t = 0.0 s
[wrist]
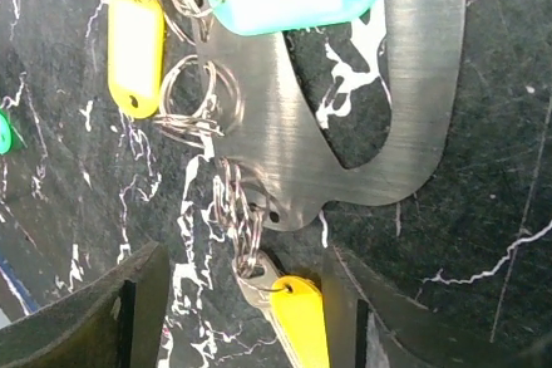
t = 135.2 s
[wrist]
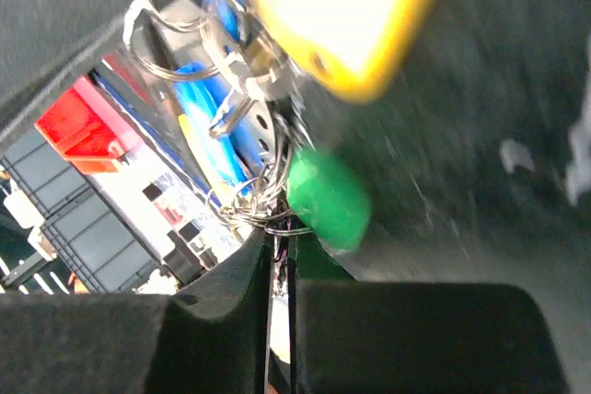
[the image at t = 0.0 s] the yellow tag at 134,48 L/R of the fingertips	left
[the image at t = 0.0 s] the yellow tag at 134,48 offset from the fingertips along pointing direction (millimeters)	77
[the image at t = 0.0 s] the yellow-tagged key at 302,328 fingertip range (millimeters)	42
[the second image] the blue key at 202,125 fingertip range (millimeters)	46
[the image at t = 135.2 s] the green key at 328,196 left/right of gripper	right
